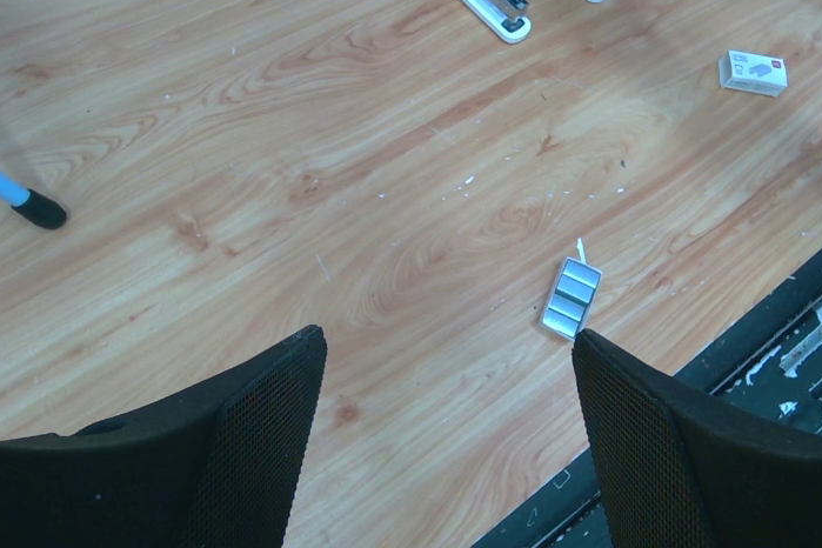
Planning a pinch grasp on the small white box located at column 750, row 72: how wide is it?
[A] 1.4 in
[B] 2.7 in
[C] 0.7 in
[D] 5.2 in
A

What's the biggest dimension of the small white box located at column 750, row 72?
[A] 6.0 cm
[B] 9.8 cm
A

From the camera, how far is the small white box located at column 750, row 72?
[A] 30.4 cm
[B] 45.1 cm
B

